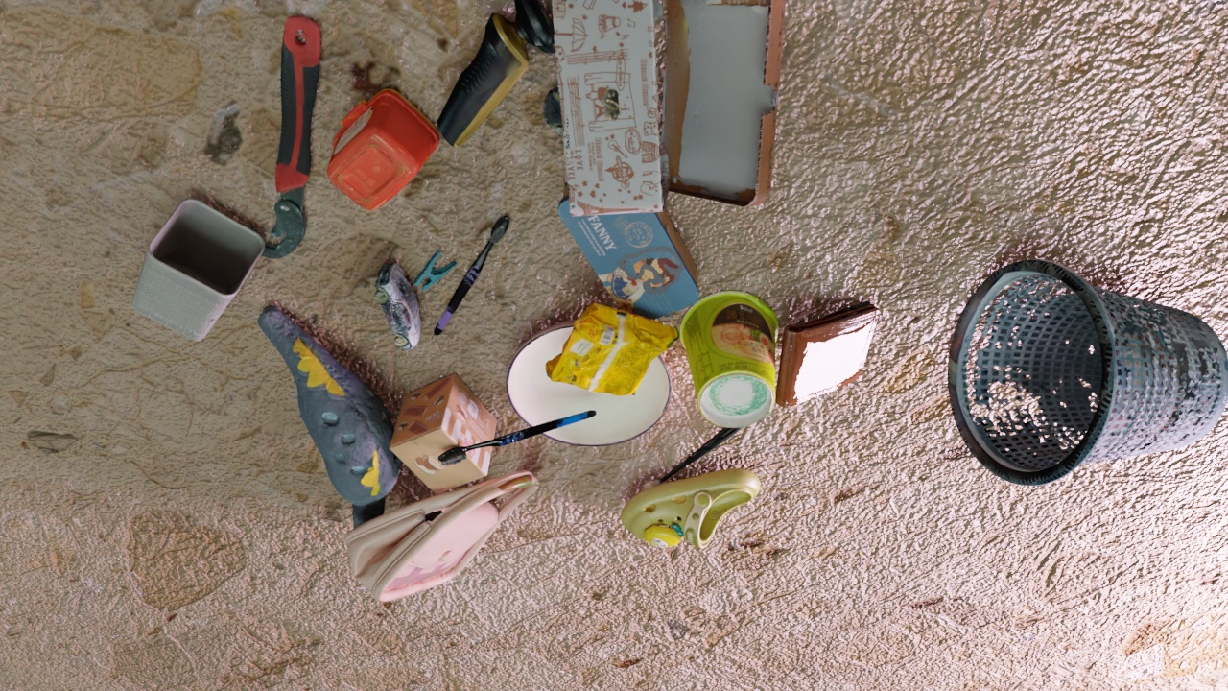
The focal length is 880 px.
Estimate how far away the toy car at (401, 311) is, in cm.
96.5
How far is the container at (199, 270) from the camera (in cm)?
91.5
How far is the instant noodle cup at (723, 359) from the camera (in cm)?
95.3
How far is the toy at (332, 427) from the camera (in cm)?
105.7
